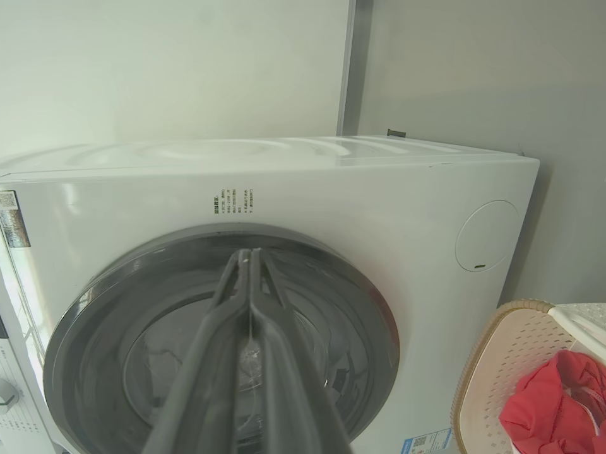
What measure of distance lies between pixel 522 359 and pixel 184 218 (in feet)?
1.63

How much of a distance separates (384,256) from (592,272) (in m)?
0.27

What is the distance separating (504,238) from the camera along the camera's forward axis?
19.93 inches

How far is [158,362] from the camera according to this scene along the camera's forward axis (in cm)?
43.5

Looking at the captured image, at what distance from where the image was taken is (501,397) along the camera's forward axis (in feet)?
1.54

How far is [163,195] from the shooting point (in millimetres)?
356

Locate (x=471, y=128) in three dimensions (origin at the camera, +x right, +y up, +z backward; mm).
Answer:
(312, 183, -631)

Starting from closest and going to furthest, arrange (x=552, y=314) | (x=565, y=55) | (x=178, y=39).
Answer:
(x=552, y=314)
(x=565, y=55)
(x=178, y=39)

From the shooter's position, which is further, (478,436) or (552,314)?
(478,436)

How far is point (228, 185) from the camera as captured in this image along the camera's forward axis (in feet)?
1.23

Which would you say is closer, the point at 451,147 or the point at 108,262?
the point at 108,262

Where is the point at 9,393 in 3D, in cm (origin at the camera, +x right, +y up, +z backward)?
(-44.9, -25.5, -39.7)

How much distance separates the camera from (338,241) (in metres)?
0.43

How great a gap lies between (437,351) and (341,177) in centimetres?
36.0

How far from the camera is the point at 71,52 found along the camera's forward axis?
2.527ft

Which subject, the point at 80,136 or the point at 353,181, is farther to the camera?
the point at 80,136

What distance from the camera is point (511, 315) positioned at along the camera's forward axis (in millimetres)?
407

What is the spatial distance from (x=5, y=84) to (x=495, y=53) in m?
1.13

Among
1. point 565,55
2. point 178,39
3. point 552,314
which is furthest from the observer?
point 178,39

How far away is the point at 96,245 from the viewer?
1.147 feet

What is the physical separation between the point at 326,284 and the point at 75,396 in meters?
0.37

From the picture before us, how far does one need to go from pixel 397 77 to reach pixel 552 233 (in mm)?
552

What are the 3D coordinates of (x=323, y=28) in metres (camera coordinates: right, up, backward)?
(0.054, 0.551, -0.913)
